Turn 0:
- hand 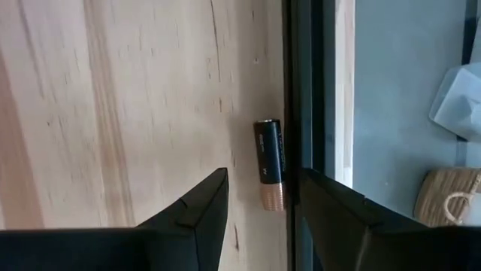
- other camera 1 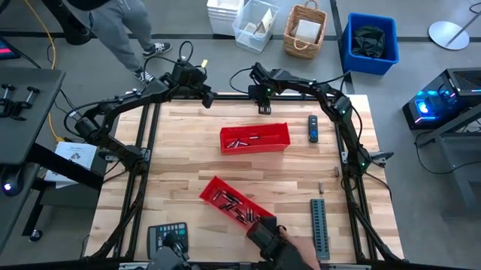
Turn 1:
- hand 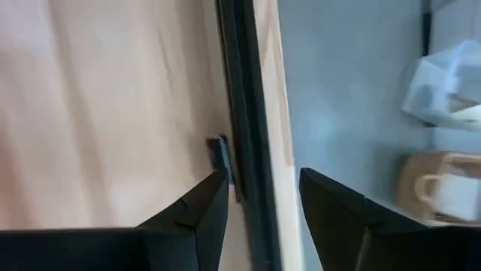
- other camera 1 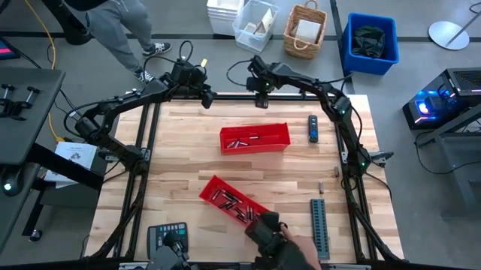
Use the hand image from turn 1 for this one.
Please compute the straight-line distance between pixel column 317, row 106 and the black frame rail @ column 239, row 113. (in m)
1.065 metres
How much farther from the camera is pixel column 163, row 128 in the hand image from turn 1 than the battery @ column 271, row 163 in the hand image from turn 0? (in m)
0.028 metres
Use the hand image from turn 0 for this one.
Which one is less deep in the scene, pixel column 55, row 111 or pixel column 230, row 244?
pixel column 55, row 111
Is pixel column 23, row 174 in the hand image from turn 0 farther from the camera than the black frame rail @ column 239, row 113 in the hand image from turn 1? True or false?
false
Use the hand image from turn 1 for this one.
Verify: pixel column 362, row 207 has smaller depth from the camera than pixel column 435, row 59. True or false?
true
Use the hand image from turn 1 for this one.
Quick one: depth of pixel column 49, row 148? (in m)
0.140 metres
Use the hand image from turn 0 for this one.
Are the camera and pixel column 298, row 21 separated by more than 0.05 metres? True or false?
true
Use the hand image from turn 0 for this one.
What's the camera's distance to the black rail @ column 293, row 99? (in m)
0.133 metres
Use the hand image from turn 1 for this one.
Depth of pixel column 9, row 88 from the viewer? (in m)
0.132 metres
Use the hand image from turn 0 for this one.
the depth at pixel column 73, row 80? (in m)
0.114 metres
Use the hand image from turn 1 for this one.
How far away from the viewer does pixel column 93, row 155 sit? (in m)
0.146 metres
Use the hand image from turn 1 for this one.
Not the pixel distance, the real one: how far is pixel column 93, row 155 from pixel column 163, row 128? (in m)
0.044 metres
